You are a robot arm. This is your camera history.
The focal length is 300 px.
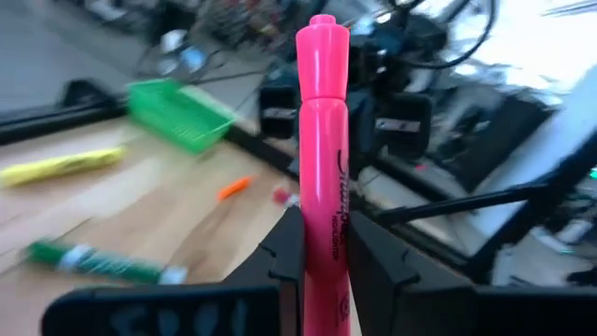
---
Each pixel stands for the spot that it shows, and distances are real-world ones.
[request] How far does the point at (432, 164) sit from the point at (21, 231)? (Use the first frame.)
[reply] 113.0 cm or so.
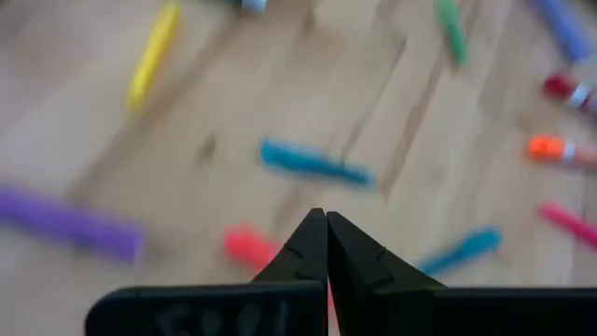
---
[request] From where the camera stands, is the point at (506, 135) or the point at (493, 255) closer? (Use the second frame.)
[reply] The point at (493, 255), it seems.
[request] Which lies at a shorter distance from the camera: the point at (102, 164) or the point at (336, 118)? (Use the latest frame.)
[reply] That's the point at (102, 164).
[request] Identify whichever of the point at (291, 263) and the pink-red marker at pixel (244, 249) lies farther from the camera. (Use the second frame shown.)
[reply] The pink-red marker at pixel (244, 249), it's more distant.
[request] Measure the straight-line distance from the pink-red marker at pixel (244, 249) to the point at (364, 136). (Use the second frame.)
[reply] roughly 12.5 cm
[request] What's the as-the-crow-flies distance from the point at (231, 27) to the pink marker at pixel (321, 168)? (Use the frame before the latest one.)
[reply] 537.7 cm or so.
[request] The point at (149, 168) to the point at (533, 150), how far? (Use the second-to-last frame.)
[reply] Close to 412.8 cm.
